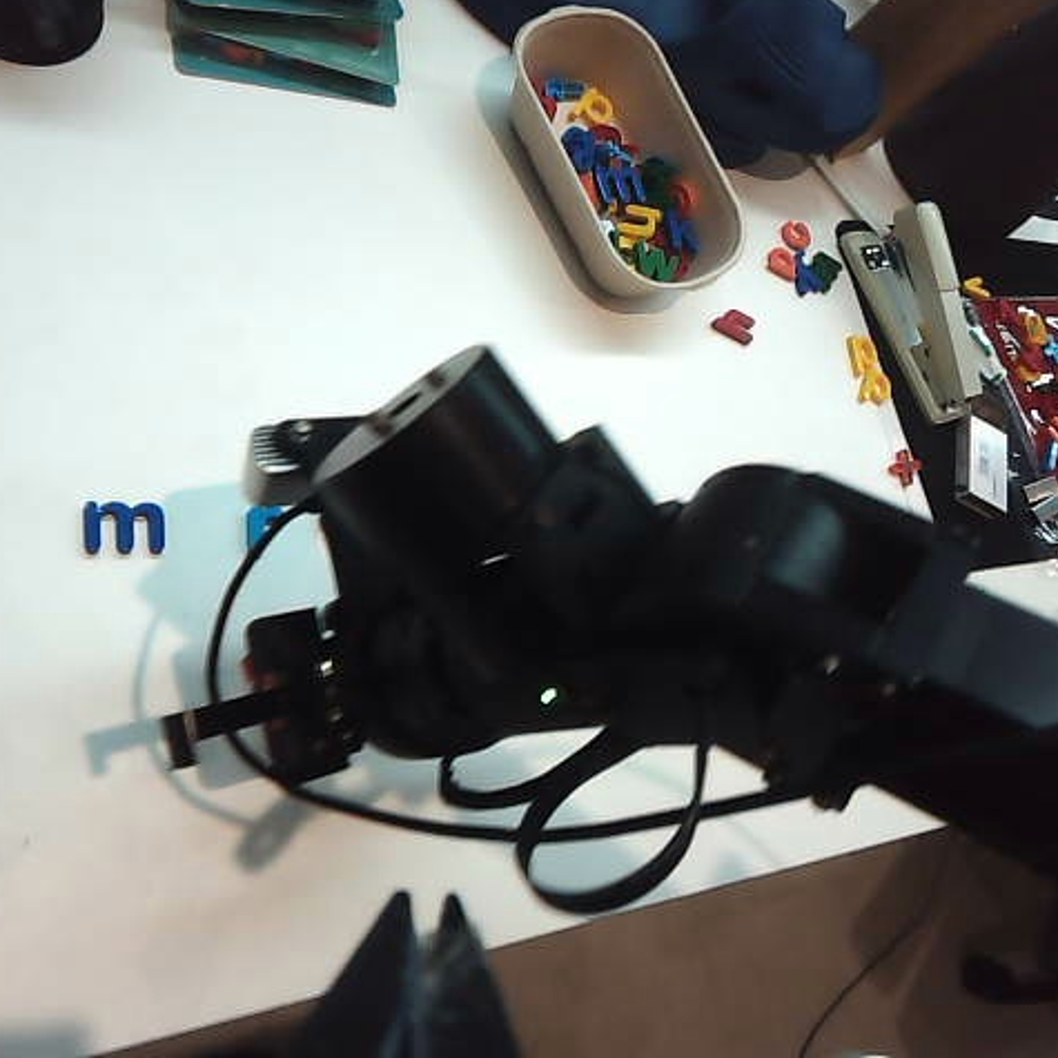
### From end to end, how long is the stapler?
The longest visible dimension of the stapler is 146 mm.

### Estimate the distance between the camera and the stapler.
The stapler sits 767 mm from the camera.

